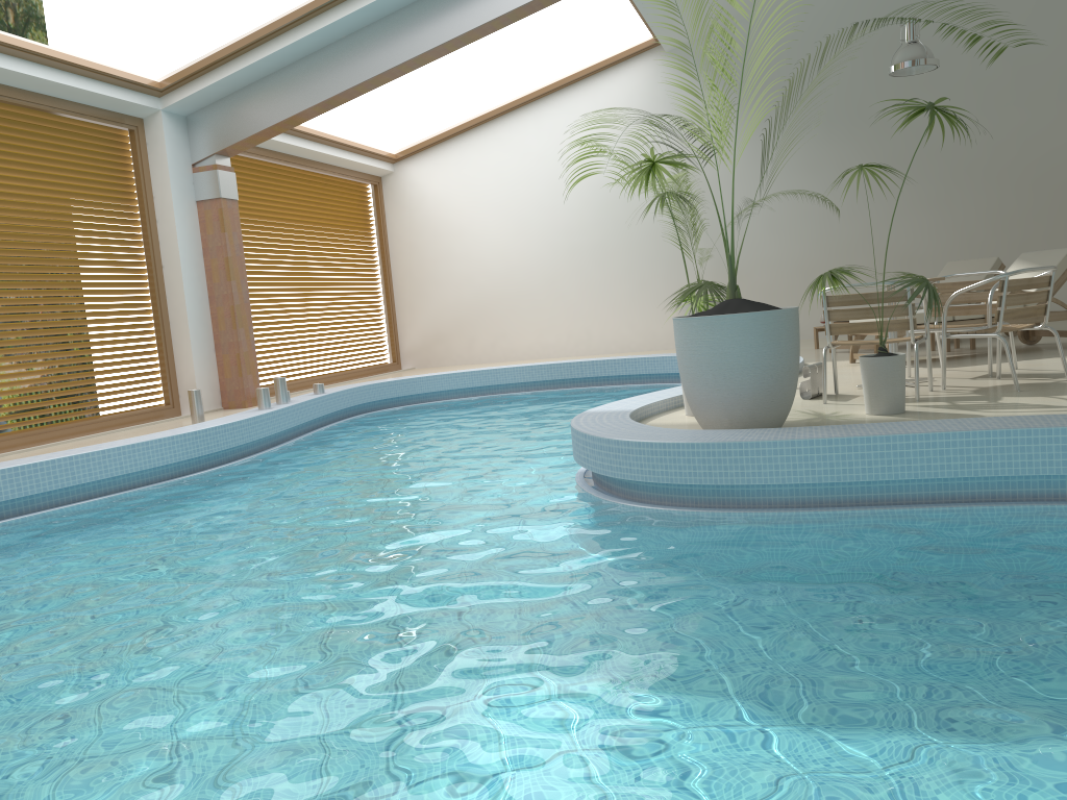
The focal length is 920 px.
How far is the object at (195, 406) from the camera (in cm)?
829.5
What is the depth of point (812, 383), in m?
6.184
